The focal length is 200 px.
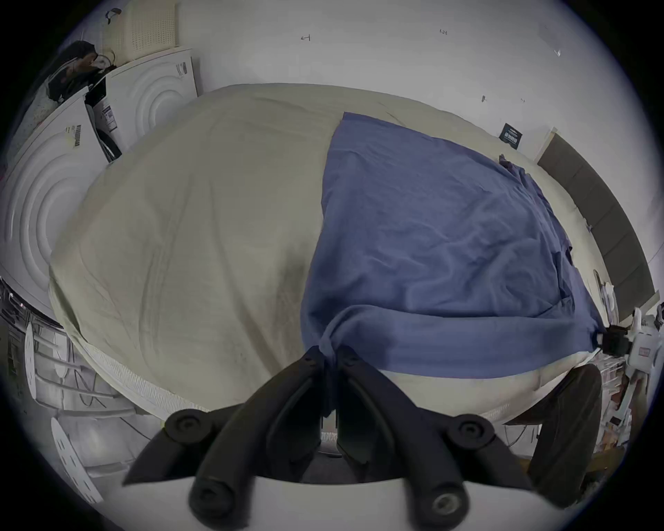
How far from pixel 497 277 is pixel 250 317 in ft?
0.835

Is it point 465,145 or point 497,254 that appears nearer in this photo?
point 497,254

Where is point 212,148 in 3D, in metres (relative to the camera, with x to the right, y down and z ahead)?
(-0.209, -0.206, 0.260)

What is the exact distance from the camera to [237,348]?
12.7cm

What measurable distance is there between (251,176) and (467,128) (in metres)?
0.844

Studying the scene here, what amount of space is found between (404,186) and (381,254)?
11.6cm

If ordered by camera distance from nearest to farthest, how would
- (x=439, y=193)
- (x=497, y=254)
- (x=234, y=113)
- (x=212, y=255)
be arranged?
(x=212, y=255) < (x=497, y=254) < (x=439, y=193) < (x=234, y=113)

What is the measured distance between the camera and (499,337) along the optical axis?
13.7cm

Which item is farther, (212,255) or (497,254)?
(497,254)

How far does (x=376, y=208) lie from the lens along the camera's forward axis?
20.1 cm

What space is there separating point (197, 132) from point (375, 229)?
0.453 m

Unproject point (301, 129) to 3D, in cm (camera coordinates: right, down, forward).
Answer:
(-5.6, -24.7, 29.7)

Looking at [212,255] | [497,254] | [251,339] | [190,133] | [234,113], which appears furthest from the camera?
[234,113]

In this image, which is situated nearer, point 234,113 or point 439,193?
point 439,193

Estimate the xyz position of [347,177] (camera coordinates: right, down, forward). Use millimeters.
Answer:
(17, -106, 219)

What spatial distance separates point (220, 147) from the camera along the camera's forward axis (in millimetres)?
261

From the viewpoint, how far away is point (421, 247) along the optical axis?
0.182 m

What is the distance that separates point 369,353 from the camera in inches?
5.24

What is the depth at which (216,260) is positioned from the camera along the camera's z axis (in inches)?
6.30

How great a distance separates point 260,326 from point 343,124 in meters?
0.377

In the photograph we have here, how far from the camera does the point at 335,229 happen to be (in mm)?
180

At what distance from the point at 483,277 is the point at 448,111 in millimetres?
1125

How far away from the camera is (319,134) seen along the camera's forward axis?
0.291m
